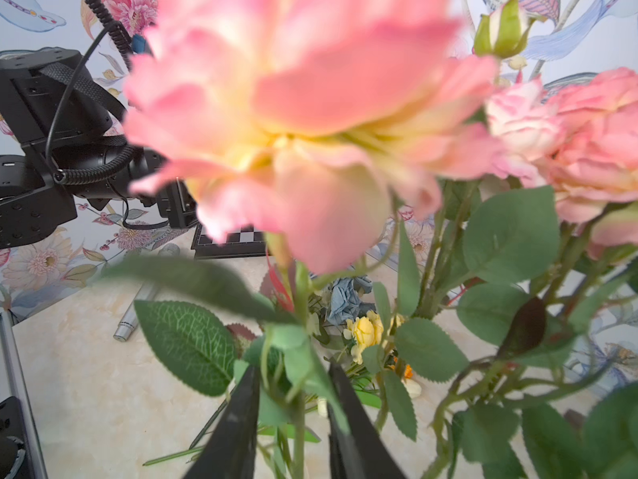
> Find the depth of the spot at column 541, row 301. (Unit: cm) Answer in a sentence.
The range from the camera to the spot at column 541, row 301 is 13.2cm.
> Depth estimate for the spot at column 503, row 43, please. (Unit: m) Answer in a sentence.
The spot at column 503, row 43 is at a depth of 0.180m.
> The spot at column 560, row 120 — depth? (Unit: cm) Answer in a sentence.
From where the picture was taken, the spot at column 560, row 120 is about 12.4cm away.
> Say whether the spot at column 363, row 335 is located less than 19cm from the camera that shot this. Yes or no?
no
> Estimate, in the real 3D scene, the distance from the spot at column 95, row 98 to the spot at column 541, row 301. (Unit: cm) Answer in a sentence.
In the real scene, the spot at column 95, row 98 and the spot at column 541, row 301 are separated by 32.0cm, point to point.
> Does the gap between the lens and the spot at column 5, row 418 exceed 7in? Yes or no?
yes
